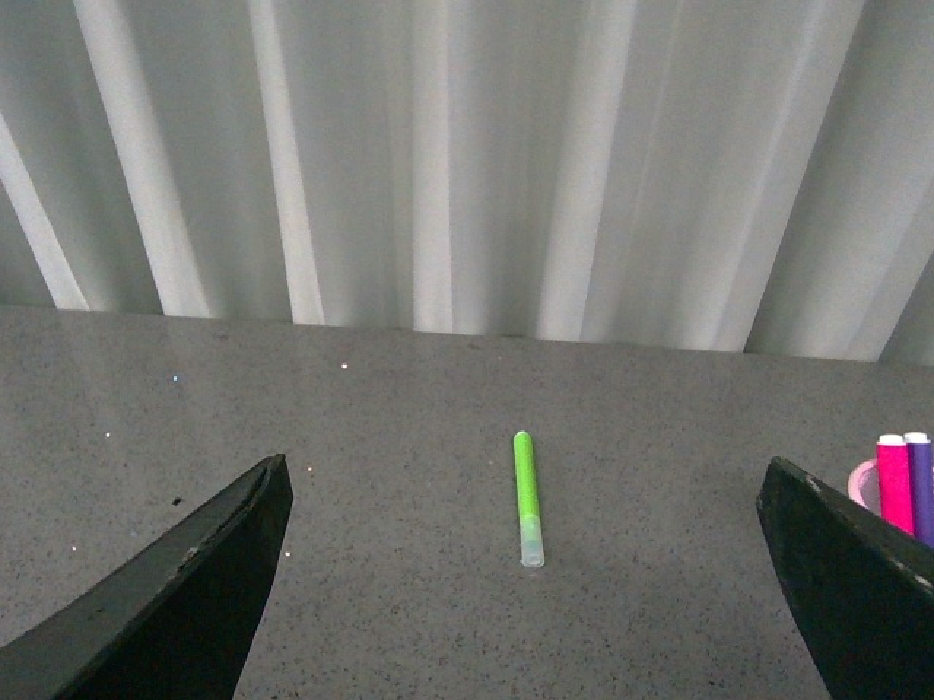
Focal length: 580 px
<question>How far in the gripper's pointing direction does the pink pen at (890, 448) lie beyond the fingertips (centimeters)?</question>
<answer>20.4</answer>
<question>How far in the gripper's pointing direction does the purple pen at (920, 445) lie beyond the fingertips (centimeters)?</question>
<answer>19.9</answer>
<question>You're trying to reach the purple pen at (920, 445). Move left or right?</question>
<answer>right</answer>
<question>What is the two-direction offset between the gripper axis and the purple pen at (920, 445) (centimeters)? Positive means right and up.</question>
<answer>[+26.6, -15.1]</answer>
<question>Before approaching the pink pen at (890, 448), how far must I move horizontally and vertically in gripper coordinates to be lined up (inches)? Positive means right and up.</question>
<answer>[+10.0, -6.2]</answer>
